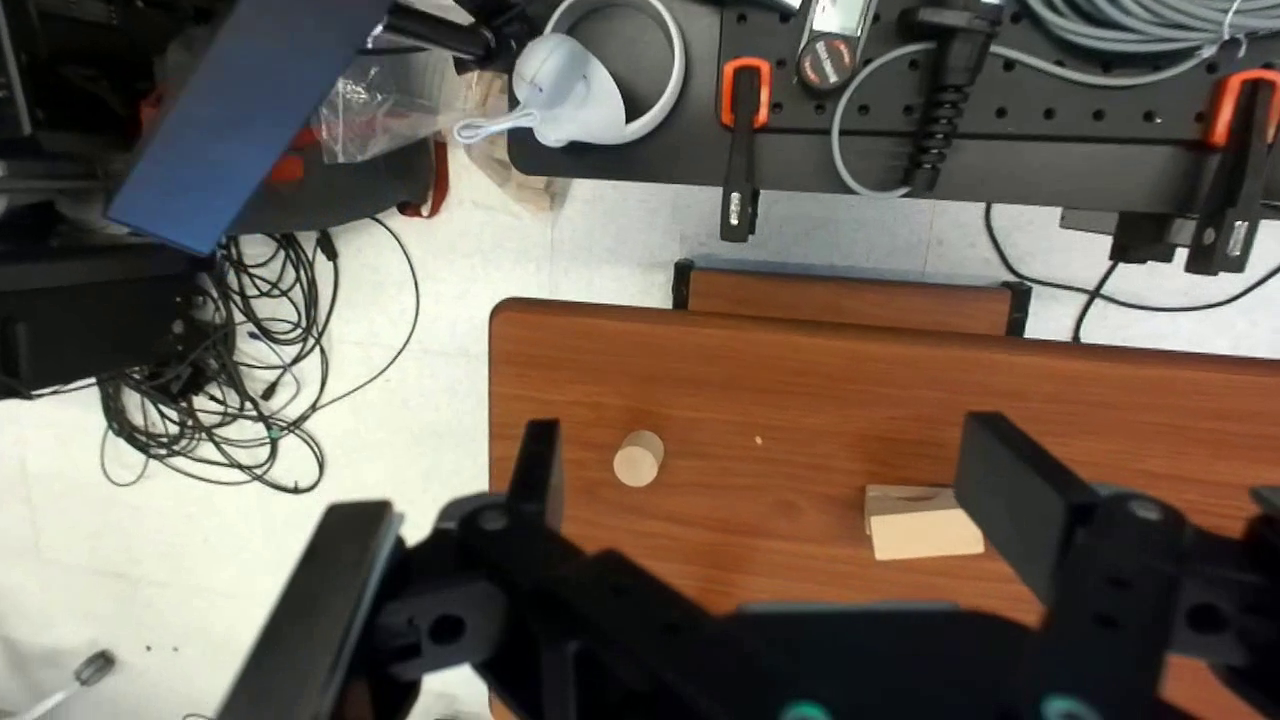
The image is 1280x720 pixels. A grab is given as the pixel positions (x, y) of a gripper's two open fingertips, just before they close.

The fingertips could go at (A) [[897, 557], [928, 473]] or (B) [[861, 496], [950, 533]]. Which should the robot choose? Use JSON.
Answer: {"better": "A", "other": "finger_hits_object"}

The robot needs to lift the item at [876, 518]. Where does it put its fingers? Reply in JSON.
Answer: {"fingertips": [[843, 514], [987, 528]]}

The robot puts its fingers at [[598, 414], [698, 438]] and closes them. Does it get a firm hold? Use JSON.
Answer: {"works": false, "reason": "slips"}

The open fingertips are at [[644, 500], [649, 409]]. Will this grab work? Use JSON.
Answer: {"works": true}

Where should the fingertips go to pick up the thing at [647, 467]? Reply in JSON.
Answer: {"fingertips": [[612, 433], [672, 475]]}

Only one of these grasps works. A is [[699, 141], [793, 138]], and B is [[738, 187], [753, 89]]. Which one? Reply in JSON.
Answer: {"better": "A", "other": "too_narrow"}

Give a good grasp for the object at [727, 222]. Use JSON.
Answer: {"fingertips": [[716, 149], [772, 150]]}

